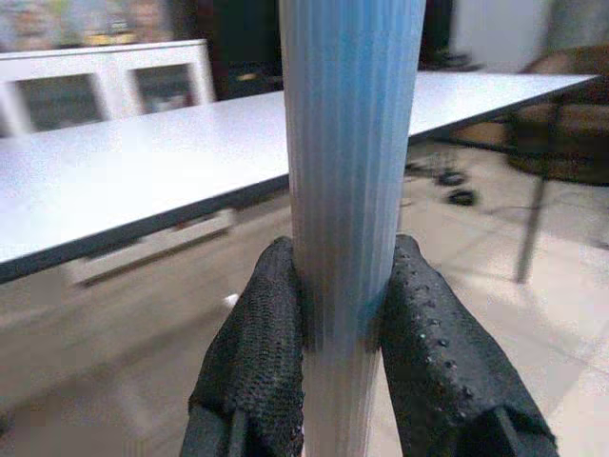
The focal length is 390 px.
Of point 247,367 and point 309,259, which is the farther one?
point 309,259

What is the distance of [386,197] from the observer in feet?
0.232

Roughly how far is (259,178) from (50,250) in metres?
0.258

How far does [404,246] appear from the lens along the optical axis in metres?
0.090

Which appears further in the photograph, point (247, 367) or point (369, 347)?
point (369, 347)

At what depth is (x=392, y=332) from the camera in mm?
76

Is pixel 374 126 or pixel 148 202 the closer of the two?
pixel 374 126

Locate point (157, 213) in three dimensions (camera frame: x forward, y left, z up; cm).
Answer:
(44.1, 17.3, 1.7)

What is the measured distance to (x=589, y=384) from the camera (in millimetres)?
977

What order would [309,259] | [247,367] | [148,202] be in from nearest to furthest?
[247,367]
[309,259]
[148,202]

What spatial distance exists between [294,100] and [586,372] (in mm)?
1252

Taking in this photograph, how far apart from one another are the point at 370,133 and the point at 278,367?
0.040m

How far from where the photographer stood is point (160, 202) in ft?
1.525

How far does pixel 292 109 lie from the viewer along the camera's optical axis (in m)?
0.067

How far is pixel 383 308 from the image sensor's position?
8.3 centimetres

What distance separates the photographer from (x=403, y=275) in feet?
0.265

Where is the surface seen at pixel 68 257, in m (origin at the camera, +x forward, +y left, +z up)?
(0.397, 0.249, -0.030)

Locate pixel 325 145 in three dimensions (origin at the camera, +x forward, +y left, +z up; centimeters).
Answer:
(6.4, -0.3, 1.4)

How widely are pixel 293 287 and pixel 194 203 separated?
41.2 centimetres

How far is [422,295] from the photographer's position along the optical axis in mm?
73

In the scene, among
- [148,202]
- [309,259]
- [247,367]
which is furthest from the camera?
[148,202]

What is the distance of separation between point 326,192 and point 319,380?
50mm

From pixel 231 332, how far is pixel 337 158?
3.4cm
